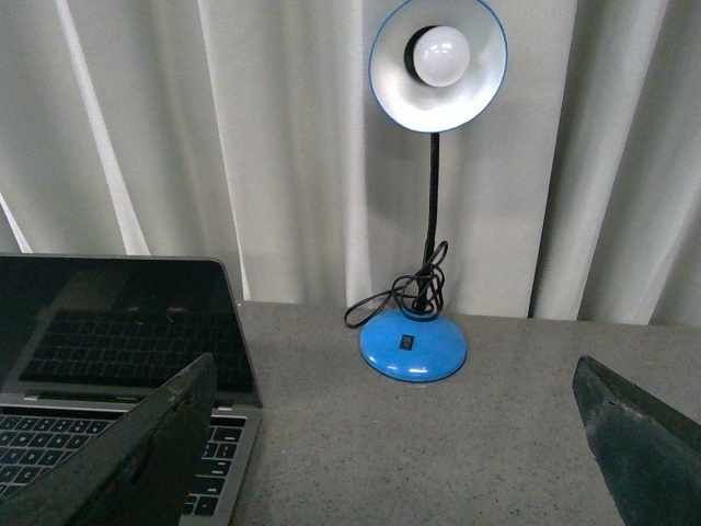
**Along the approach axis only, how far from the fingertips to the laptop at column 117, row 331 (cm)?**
25.2 cm

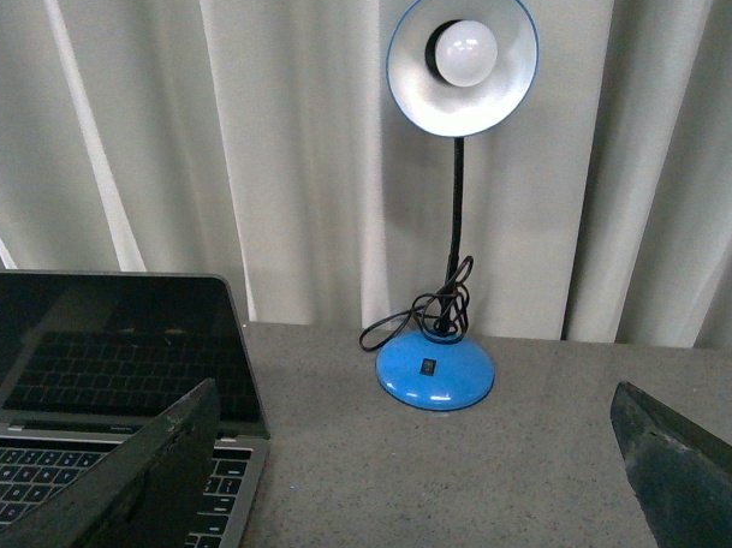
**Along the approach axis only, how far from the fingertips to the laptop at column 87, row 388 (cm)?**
26.3 cm

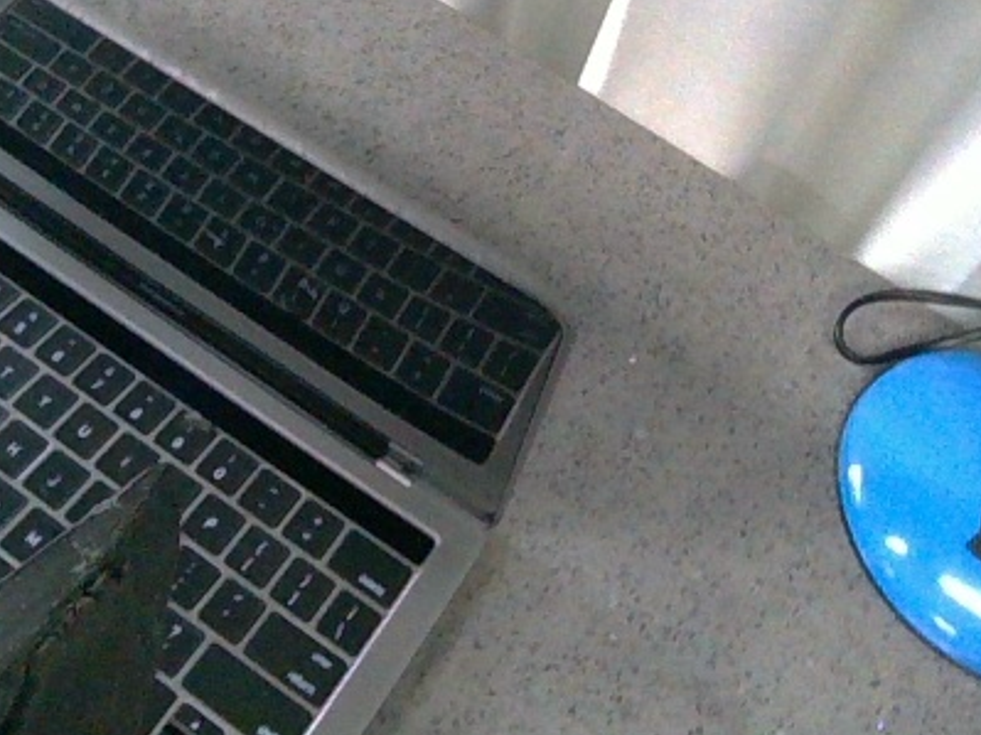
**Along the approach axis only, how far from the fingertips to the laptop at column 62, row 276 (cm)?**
25.1 cm

